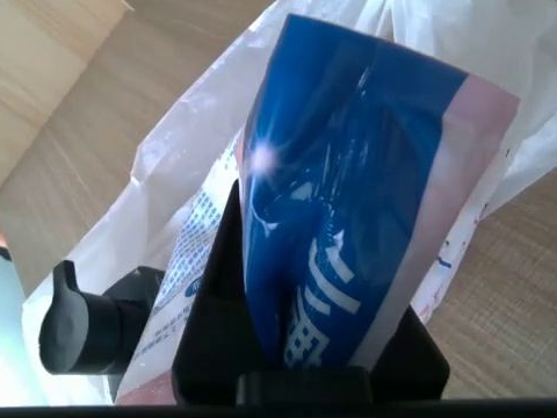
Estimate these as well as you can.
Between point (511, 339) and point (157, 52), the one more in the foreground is point (511, 339).
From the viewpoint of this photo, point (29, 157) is 48.7 centimetres away.
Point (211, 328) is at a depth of 7.1 centimetres.
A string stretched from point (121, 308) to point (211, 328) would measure 9.8 centimetres.
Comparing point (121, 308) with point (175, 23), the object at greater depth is point (175, 23).
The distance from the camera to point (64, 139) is 45.6 centimetres.
